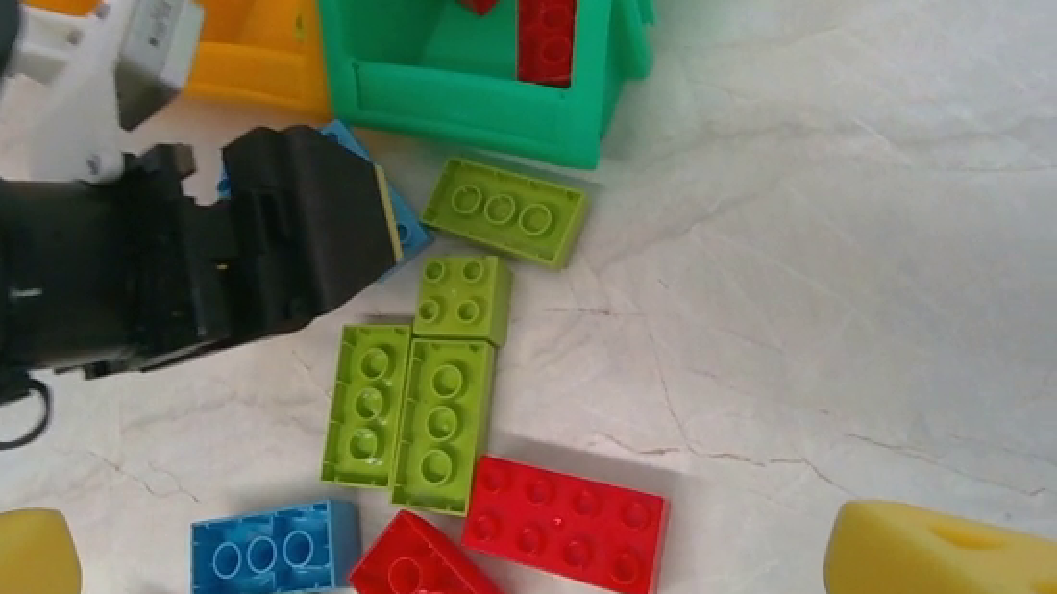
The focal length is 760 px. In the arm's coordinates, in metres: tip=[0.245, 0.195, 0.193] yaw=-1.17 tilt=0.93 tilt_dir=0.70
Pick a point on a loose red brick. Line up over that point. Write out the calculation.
Loose red brick: pixel (565, 523)
Where the gripper would land: (645, 573)
Offset right in the image ~ -0.024 m
Offset up in the image ~ 0.016 m
Image right, in the arm's axes = (cos(yaw), sin(yaw)) = (cos(-1.17), sin(-1.17)) = (0.390, -0.921)
Image up, in the arm's axes = (-sin(yaw), cos(yaw)) = (0.921, 0.390)
Move = offset right * image right + offset up * image up = -0.024 * (0.390, -0.921) + 0.016 * (0.921, 0.390) = (0.005, 0.028) m
Goal = tip + move = (0.245, 0.195) + (0.005, 0.028) = (0.250, 0.223) m
Length of the move = sqrt(0.005**2 + 0.028**2) = 0.028 m
Lined up before the move (within 0.02 m)? 0.028 >= 0.02, so no
